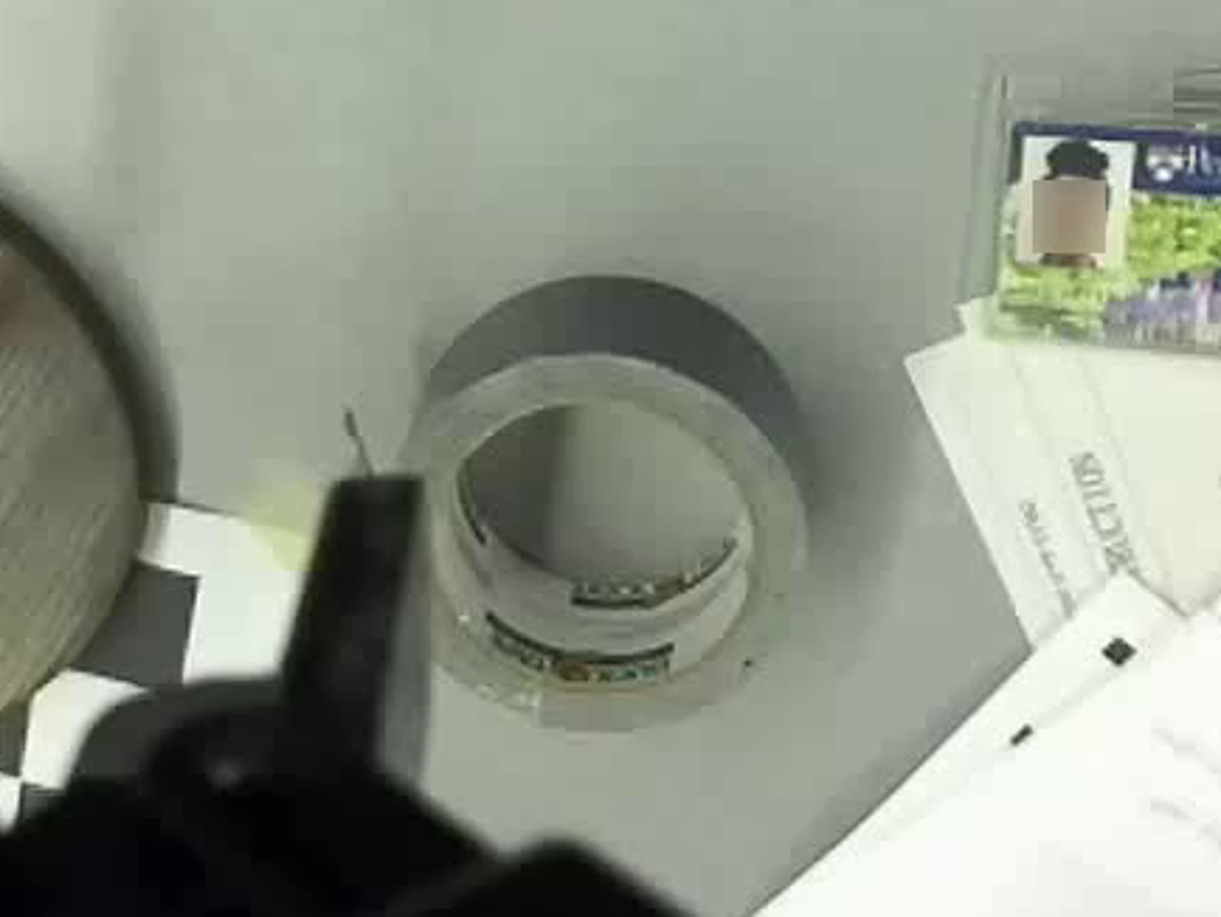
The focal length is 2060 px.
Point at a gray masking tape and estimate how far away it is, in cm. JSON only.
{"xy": [609, 653], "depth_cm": 53.2}
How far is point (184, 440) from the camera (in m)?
0.555
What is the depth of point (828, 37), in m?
0.497
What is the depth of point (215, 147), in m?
0.522
